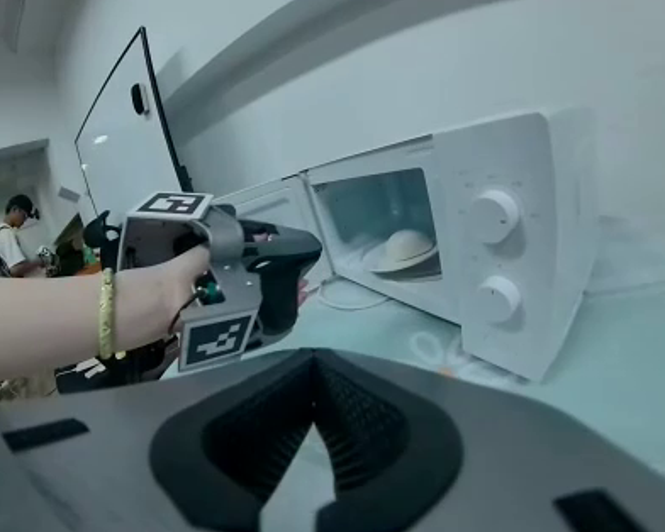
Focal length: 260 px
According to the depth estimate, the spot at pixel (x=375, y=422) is 7.7 centimetres from the camera.
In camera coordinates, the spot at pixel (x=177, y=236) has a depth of 20.4 centimetres.
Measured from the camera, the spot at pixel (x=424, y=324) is 37.9 centimetres away.
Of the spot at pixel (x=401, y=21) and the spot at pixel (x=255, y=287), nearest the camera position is the spot at pixel (x=255, y=287).
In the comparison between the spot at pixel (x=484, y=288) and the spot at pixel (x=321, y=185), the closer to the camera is the spot at pixel (x=484, y=288).
